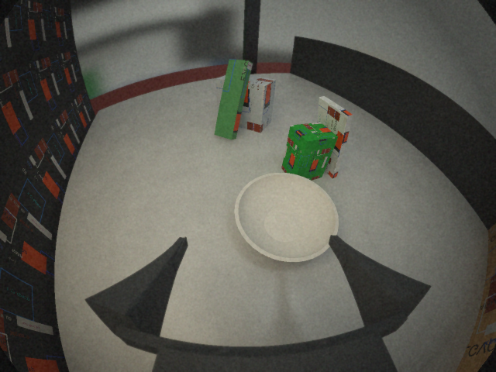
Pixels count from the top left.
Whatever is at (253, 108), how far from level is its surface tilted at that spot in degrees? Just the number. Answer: 90
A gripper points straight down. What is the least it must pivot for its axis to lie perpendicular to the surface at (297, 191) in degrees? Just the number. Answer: 43
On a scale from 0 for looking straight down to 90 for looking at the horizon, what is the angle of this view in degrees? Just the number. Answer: 42
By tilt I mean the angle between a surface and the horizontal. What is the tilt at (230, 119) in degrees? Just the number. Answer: 67
